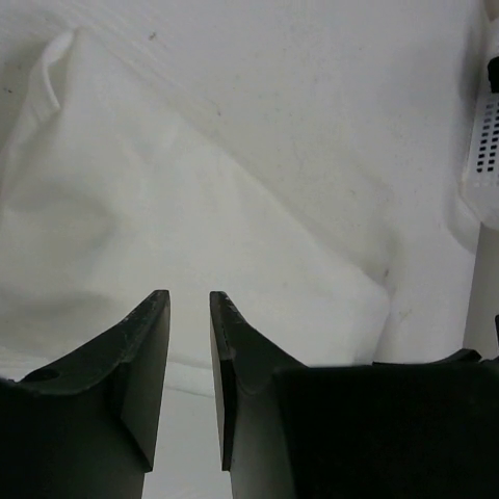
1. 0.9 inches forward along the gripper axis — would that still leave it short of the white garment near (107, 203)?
yep
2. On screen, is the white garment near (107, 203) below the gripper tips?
Nope.
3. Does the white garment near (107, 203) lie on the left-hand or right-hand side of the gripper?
Hmm, left.
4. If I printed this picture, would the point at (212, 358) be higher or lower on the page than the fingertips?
The point at (212, 358) is lower in the picture.
